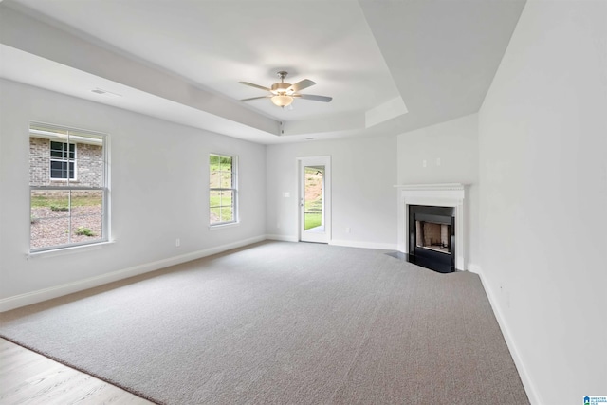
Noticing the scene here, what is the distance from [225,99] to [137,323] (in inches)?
136

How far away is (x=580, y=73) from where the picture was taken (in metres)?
1.14

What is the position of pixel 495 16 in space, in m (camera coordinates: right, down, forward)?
(1.37, -1.33, 2.08)

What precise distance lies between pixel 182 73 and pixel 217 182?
8.82ft

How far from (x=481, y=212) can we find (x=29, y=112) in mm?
5760

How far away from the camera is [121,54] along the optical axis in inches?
126

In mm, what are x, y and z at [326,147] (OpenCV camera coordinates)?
(542, -1284, 6812)

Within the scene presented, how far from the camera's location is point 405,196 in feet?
18.9

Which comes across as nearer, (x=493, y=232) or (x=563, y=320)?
(x=563, y=320)

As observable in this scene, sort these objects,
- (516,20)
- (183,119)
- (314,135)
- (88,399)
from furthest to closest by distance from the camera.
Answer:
(314,135), (183,119), (516,20), (88,399)

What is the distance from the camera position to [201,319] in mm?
2861

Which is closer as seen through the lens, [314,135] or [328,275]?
[328,275]

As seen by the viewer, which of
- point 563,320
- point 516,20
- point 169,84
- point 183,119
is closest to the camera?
point 563,320

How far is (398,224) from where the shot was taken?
6.03m

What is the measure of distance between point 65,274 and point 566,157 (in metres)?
4.83

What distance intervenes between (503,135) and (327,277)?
109 inches

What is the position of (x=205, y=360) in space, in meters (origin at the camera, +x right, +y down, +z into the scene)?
(-0.72, 1.17, 2.15)

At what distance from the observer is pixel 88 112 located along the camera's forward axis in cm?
383

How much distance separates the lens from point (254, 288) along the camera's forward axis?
3.75m

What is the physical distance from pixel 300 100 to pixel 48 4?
10.2 ft

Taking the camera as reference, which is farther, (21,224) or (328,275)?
(328,275)

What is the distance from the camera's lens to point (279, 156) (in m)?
7.38

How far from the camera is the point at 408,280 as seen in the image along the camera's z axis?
4.05 meters
